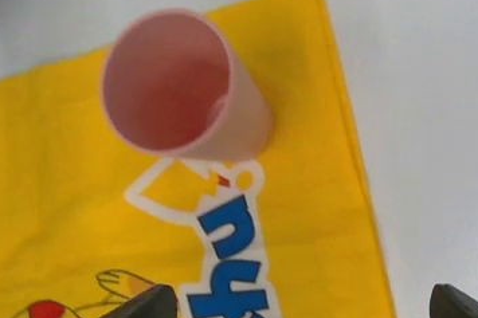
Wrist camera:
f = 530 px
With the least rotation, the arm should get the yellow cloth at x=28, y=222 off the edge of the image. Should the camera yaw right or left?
Right.

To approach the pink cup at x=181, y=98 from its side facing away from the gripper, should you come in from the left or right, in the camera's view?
Left.

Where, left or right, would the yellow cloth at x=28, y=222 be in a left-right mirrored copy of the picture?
Right.

